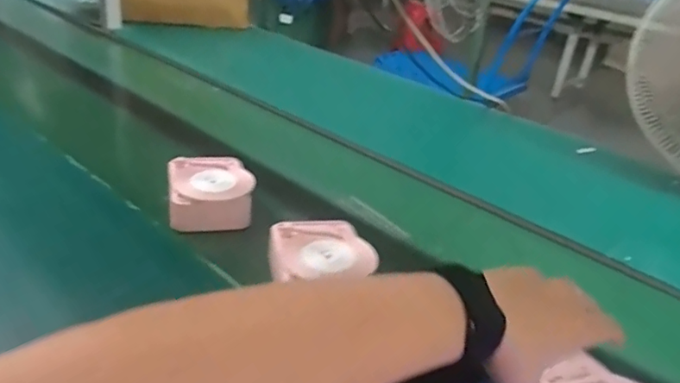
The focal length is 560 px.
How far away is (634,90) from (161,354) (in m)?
1.004

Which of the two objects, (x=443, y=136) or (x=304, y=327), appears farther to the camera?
(x=443, y=136)

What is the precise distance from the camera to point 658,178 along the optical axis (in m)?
1.004

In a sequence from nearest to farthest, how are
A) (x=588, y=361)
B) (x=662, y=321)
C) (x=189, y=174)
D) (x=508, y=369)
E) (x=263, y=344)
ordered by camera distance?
1. (x=263, y=344)
2. (x=508, y=369)
3. (x=588, y=361)
4. (x=662, y=321)
5. (x=189, y=174)

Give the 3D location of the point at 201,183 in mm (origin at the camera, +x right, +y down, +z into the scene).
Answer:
(-175, -10, 710)

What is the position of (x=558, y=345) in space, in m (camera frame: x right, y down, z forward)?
(0.153, 0.108, 0.392)

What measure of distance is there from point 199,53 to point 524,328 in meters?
1.259

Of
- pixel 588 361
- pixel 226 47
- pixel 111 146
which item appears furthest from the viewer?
pixel 226 47

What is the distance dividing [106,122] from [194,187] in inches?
27.12

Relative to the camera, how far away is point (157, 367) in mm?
224

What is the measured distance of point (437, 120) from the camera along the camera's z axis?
1.475 m

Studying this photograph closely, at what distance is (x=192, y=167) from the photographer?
76.1 centimetres

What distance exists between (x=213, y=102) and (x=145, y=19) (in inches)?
18.29

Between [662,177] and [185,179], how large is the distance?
825mm

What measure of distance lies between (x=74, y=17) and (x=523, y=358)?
77.75 inches

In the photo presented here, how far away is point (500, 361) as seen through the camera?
1.297ft

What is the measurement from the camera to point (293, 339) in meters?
0.250

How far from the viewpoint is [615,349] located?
633 mm

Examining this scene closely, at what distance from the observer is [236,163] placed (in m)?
0.776

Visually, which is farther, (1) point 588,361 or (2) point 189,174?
(2) point 189,174

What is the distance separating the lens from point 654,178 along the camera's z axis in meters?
1.003

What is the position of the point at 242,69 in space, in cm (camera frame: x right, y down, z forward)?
(-25.9, -32.3, 148.3)

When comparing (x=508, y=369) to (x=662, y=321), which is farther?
(x=662, y=321)
